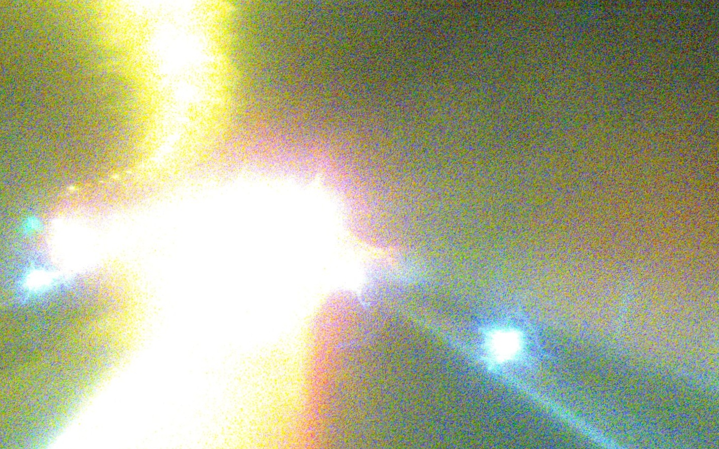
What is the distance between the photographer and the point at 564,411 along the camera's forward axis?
1399 centimetres

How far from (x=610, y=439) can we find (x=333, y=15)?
17072 mm

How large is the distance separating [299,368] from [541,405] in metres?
15.7

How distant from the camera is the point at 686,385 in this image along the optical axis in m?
14.9

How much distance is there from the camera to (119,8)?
93.9ft

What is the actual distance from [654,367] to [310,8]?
13.4 meters

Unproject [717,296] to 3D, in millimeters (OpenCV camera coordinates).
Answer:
(3167, 639, 15522)

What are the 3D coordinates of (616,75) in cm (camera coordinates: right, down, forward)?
(291, -168, 1986)

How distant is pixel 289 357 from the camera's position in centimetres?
3027

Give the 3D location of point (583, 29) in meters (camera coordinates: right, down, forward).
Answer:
(2.59, -2.25, 20.37)

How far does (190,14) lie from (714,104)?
602 inches

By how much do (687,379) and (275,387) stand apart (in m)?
15.3

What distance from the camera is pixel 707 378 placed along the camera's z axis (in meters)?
15.2

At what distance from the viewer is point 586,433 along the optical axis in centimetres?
1220

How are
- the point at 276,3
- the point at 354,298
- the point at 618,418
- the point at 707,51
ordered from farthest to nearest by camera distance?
the point at 354,298
the point at 276,3
the point at 707,51
the point at 618,418

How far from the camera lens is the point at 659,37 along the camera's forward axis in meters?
17.8

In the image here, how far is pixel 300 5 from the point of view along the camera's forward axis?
28525mm

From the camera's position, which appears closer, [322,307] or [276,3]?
[276,3]

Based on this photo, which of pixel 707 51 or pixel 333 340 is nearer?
pixel 707 51

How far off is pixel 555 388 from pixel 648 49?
4.53m

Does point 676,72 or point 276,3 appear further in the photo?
point 276,3

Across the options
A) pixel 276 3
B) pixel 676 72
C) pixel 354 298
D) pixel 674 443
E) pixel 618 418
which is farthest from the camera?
pixel 354 298

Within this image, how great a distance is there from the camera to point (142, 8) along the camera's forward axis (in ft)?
94.3
